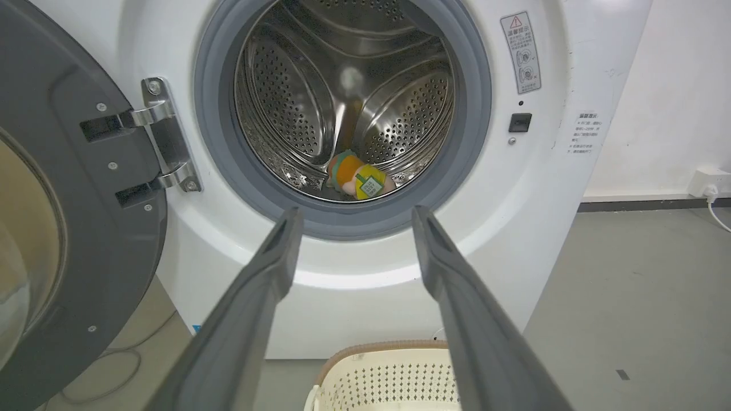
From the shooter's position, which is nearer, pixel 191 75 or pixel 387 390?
pixel 191 75

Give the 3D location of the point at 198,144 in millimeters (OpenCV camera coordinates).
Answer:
(-202, -68, 340)

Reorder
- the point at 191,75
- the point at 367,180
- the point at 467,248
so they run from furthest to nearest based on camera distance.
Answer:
1. the point at 367,180
2. the point at 467,248
3. the point at 191,75

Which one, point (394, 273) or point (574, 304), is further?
point (574, 304)

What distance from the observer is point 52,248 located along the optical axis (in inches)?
10.43

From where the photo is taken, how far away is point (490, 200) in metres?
0.37

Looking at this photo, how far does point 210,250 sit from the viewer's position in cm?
40.0

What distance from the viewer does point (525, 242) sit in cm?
38.6

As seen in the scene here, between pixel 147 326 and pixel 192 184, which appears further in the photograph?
pixel 147 326

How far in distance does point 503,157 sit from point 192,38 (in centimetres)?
37.5

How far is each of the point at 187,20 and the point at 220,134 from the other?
119mm

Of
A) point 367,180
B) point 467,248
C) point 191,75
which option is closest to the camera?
point 191,75

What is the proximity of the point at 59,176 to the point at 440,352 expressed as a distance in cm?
52.1

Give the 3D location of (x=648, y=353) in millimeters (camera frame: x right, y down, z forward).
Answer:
(595, 321, 541)

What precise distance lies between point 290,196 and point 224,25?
248 mm

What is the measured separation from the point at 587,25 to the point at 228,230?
19.14 inches

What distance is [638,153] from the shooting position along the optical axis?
2.813 ft

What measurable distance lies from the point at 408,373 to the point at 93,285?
0.45 metres

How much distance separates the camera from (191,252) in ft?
1.32

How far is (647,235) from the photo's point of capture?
33.29 inches

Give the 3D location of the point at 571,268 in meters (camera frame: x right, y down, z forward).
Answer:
(0.578, 0.190, 0.754)

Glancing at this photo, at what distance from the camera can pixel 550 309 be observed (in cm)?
65.1

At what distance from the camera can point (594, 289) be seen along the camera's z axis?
0.69 metres
